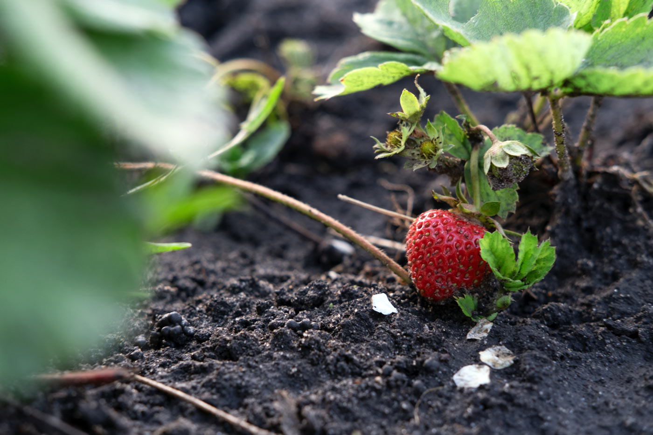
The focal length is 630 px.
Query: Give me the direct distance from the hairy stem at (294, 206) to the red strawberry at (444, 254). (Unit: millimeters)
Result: 62mm
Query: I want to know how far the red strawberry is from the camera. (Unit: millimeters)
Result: 212mm
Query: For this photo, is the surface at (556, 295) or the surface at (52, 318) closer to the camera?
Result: the surface at (52, 318)
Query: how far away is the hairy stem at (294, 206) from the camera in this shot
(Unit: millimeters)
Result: 241mm
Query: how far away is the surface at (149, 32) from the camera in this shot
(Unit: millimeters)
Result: 156mm
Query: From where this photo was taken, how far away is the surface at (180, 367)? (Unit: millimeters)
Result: 200mm
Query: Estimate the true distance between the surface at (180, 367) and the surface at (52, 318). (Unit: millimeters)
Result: 65mm
